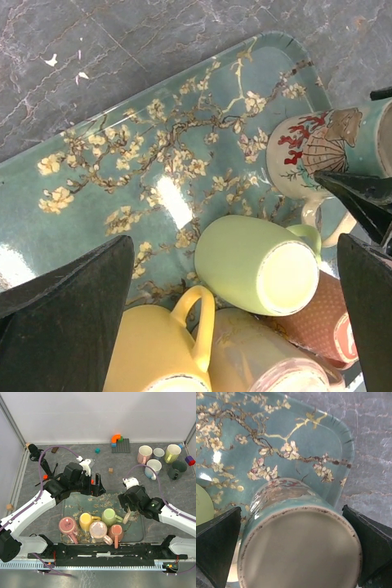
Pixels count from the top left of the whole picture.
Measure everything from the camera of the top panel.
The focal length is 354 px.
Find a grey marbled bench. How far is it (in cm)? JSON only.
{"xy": [156, 32], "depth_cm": 32.4}
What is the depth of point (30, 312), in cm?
7.5
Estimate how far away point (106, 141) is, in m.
0.304
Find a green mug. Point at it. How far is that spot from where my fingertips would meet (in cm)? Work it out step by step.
Where the fingertips would meet: pixel (233, 241), depth ≈ 14.9 cm
Green mug: pixel (258, 265), depth ≈ 25.9 cm
Ahead = object depth - fingertip depth = 25.9 - 14.9 = 11.0 cm
Right of the fingertips ≈ 1.7 cm
Down from the fingertips ≈ 3.2 cm
Total distance = sqrt(ahead^2 + right^2 + down^2) = sqrt(11.0^2 + 1.7^2 + 3.2^2) = 11.6 cm
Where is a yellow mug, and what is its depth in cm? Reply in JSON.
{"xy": [147, 351], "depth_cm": 25.0}
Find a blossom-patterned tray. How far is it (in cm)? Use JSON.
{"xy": [50, 171], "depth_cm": 28.5}
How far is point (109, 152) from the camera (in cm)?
30.5
